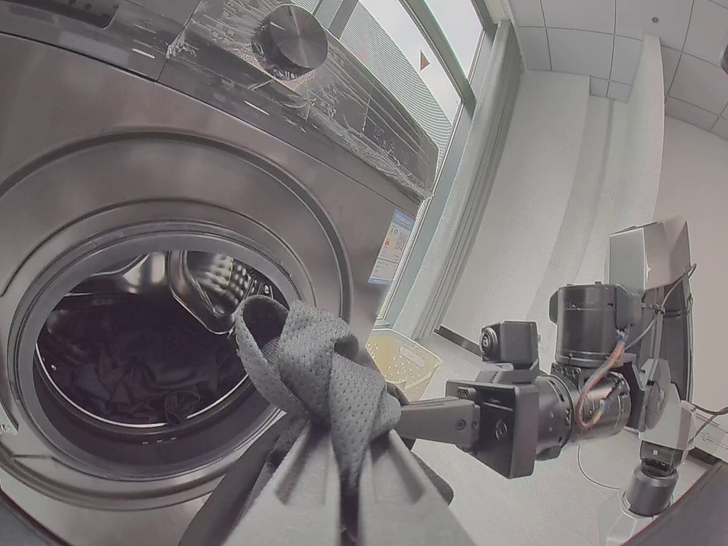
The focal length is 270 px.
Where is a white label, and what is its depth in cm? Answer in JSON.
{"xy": [400, 230], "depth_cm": 39.1}
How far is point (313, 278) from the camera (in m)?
0.315
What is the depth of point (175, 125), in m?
0.157
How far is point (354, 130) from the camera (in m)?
0.255
